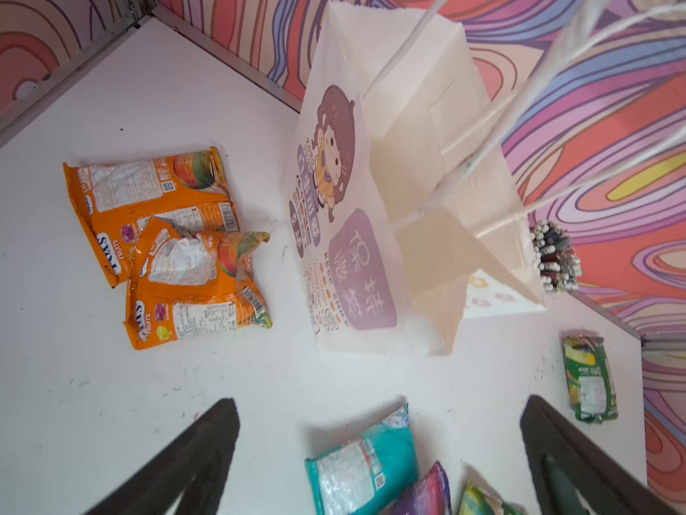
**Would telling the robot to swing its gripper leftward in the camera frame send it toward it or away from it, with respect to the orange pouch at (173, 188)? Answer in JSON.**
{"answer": "toward it"}

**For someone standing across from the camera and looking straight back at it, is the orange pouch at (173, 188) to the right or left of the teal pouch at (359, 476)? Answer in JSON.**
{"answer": "right"}

